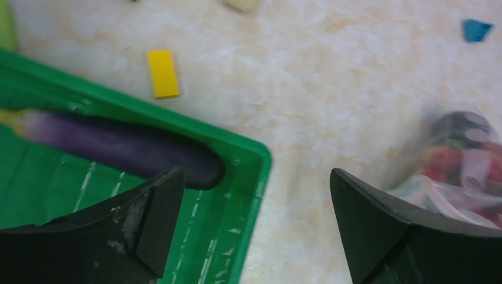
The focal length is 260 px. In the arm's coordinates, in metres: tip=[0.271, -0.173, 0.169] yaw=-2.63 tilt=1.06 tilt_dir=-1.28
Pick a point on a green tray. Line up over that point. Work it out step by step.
Green tray: at (54, 183)
Going straight down, the gripper lands at: (215, 177)
Error right in the image ≈ -0.143 m
Error up in the image ≈ -0.006 m
Image right, in the arm's axes = (cos(yaw), sin(yaw)) = (cos(-2.63), sin(-2.63)) = (-0.872, -0.490)
Image up, in the arm's axes = (-sin(yaw), cos(yaw)) = (0.490, -0.872)
Move = error right × image right + error up × image up = -0.143 × (-0.872, -0.490) + (-0.006) × (0.490, -0.872) = (0.122, 0.075) m
Target = tip + move = (0.271, -0.173) + (0.122, 0.075) = (0.393, -0.098) m
Length of the move = √(0.122² + 0.075²) = 0.143 m
Already lined up (within 0.02 m)? 0.143 ≥ 0.02, so no
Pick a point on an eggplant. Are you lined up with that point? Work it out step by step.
Eggplant: at (137, 148)
Going straight down, the gripper lands at: (215, 177)
Error right in the image ≈ -0.071 m
Error up in the image ≈ 0.025 m
Image right, in the arm's axes = (cos(yaw), sin(yaw)) = (cos(-2.63), sin(-2.63)) = (-0.872, -0.490)
Image up, in the arm's axes = (-sin(yaw), cos(yaw)) = (0.490, -0.872)
Move = error right × image right + error up × image up = -0.071 × (-0.872, -0.490) + 0.025 × (0.490, -0.872) = (0.074, 0.013) m
Target = tip + move = (0.271, -0.173) + (0.074, 0.013) = (0.345, -0.160) m
Length of the move = √(0.074² + 0.013²) = 0.075 m
Lined up (within 0.02 m)? 0.075 ≥ 0.02, so no
